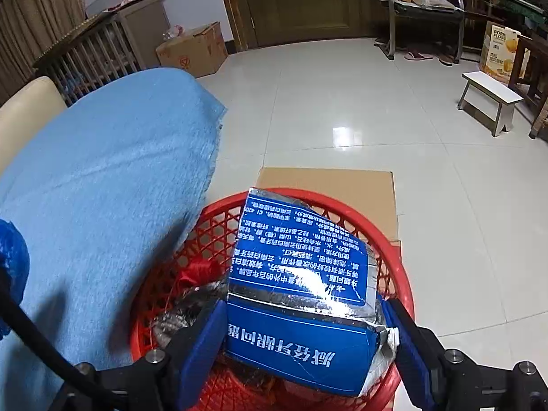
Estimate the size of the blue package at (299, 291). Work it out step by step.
True span ≈ 6.4 cm
Edges: (229, 274), (382, 312)
Apparent span = √((382 - 229)² + (312 - 274)²) = 158 px
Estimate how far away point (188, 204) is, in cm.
25.0
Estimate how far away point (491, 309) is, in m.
0.687
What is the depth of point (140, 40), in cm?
148.3
